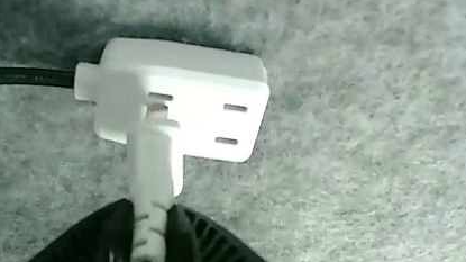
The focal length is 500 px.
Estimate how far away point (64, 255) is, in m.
0.10
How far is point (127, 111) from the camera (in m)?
0.14
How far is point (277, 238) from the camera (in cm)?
19.2
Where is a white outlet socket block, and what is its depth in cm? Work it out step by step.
Position in the image: (213, 90)
Endpoints: (75, 82), (264, 111)
Span in the image = sqrt((264 - 75)^2 + (111 - 82)^2) = 191 px
Actual span: about 5.3 cm
Depth = focal length * actual span / span in the image = 500 * 5.3 / 191 = 13.9 cm
